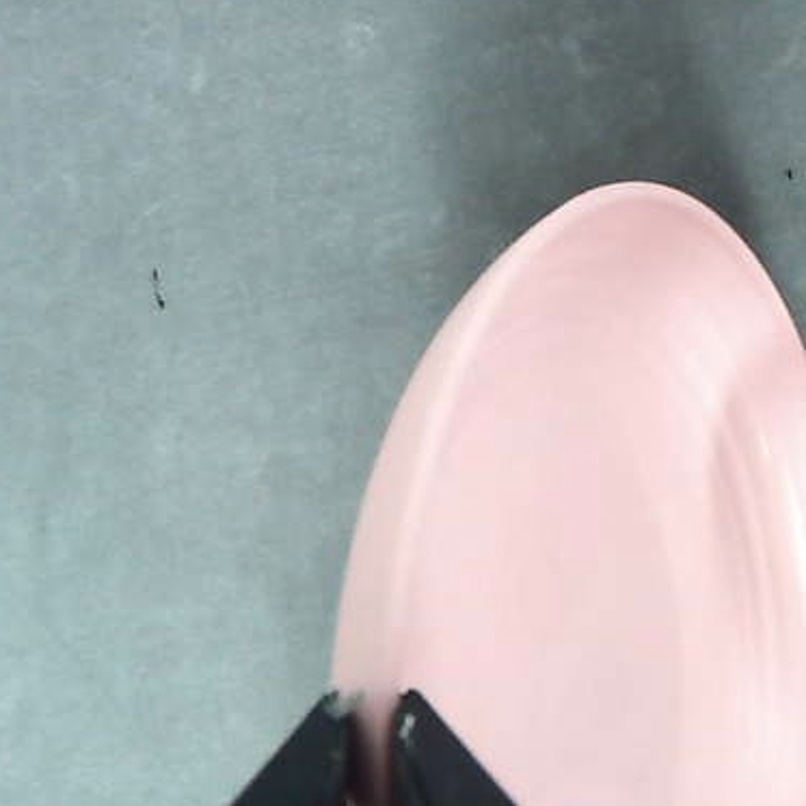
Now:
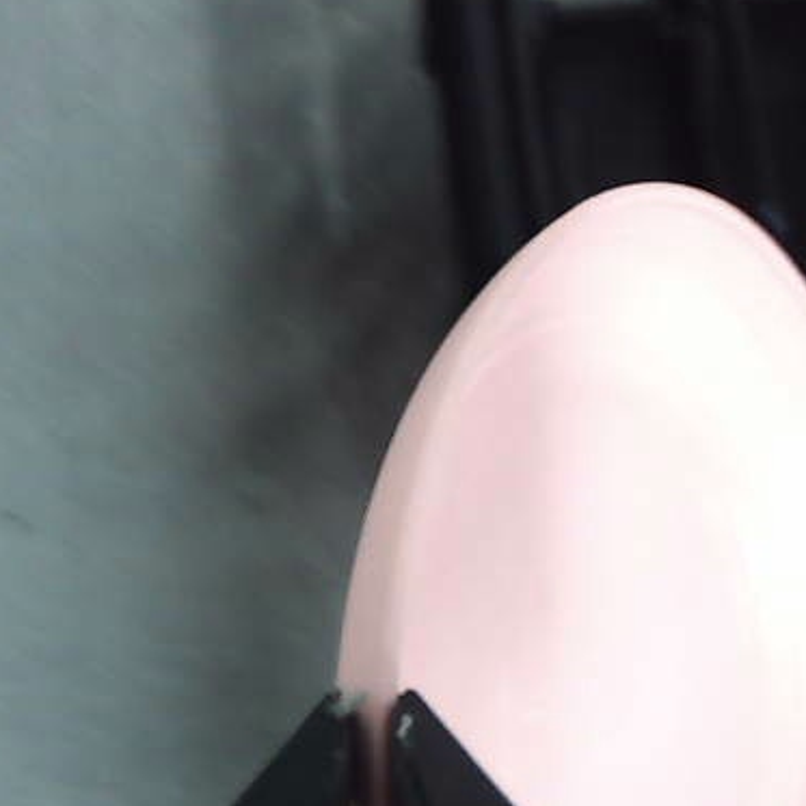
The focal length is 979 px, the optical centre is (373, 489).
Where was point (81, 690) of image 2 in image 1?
out of view
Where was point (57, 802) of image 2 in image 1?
out of view
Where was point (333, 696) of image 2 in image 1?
on the gripper
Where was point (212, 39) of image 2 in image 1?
hidden
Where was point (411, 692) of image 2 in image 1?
on the gripper
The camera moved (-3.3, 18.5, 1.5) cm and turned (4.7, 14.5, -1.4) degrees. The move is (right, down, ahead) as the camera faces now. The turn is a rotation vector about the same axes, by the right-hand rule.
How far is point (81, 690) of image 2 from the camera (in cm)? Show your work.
Match in image 1: out of view, so can't triangulate
Depth by eye ~ 30.5 cm
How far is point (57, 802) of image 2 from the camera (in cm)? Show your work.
Match in image 1: out of view, so can't triangulate
Depth by eye ~ 29.9 cm
